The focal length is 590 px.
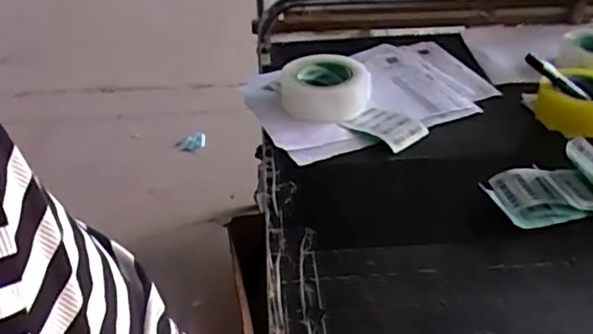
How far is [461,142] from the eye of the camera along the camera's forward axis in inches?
29.50

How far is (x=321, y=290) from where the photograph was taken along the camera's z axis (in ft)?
1.911

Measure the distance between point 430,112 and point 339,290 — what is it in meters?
0.334

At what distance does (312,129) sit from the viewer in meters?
0.793

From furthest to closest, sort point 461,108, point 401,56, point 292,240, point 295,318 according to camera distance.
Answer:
point 401,56
point 461,108
point 292,240
point 295,318

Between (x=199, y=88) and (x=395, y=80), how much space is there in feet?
5.012

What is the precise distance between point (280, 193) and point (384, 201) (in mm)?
126

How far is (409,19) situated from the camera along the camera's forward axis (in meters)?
1.019

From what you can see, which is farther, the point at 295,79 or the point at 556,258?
the point at 295,79

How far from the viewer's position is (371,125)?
786 millimetres

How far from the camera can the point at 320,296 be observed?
0.576 meters

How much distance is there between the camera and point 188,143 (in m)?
2.241

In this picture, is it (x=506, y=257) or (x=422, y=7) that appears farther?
(x=422, y=7)

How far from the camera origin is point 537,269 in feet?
1.935

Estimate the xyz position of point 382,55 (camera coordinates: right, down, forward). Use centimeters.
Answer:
(13.5, -17.4, 92.7)

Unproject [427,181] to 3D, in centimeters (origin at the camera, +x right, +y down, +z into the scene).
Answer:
(15.8, 1.7, 71.2)

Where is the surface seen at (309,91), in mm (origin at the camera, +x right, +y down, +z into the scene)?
(18, -101, 805)

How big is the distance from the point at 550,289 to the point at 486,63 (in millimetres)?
474

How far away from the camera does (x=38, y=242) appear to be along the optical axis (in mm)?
243

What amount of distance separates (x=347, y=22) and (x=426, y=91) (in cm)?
24.5

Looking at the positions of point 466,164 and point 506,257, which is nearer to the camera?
point 506,257

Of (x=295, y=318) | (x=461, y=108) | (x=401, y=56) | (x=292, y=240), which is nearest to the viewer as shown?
(x=295, y=318)

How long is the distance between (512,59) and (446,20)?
0.142 metres
